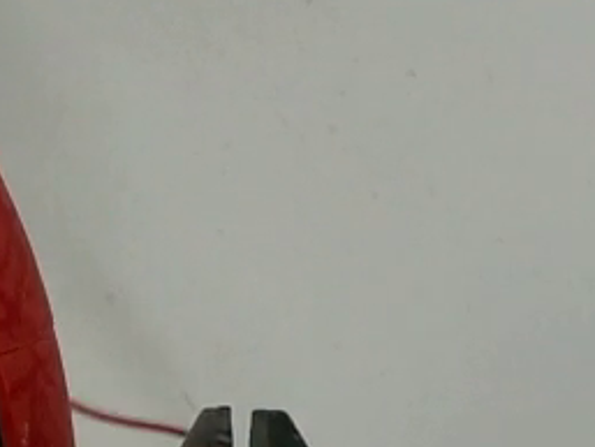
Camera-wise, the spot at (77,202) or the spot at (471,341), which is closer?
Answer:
spot at (77,202)
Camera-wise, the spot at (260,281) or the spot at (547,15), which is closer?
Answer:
spot at (260,281)
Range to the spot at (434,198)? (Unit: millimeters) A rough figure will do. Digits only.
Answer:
507
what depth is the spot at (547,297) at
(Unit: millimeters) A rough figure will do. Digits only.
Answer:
551
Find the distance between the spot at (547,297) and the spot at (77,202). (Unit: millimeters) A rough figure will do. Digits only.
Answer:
295
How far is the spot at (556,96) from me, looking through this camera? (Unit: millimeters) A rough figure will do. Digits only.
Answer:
564
